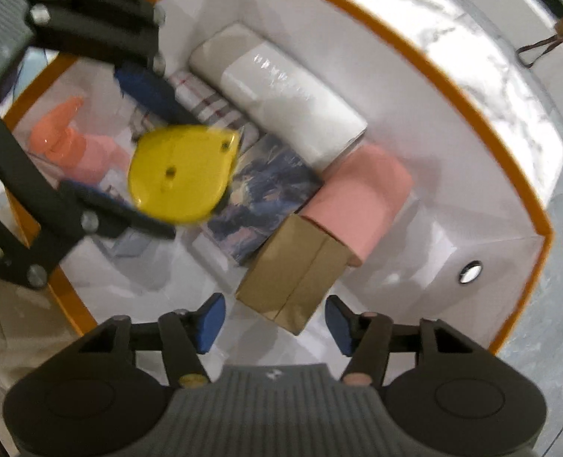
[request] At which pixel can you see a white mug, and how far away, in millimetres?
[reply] I can't spot any white mug.
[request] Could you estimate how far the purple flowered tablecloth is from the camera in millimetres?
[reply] This photo doesn't show any purple flowered tablecloth.
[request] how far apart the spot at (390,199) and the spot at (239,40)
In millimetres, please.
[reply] 202 mm.
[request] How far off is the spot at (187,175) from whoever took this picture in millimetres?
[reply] 173 mm.
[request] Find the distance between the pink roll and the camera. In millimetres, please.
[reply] 217 mm.
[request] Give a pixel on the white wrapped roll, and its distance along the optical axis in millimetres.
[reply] (280,95), 221 mm
